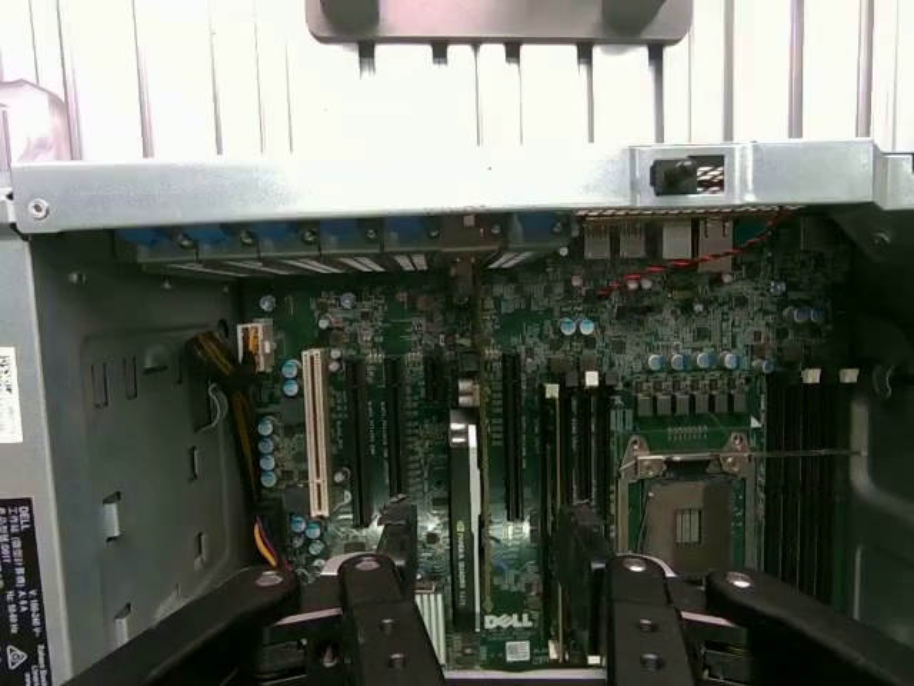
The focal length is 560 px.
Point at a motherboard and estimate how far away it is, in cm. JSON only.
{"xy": [560, 378], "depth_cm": 29.4}
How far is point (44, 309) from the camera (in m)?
0.149
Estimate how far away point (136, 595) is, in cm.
18.9
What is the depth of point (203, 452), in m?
0.247
